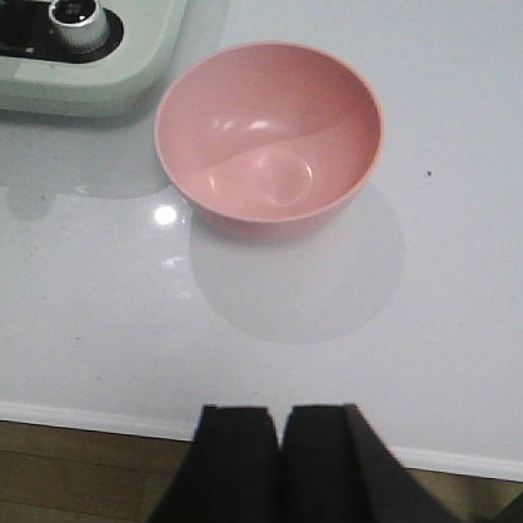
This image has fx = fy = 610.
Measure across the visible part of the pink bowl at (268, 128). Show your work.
Real span ≈ 13.2 cm
Opposite edges: (155, 132), (380, 132)
Span in the image = 380 − 155 = 225 px
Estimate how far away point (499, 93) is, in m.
0.445
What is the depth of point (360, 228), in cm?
39.6
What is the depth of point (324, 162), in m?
0.403
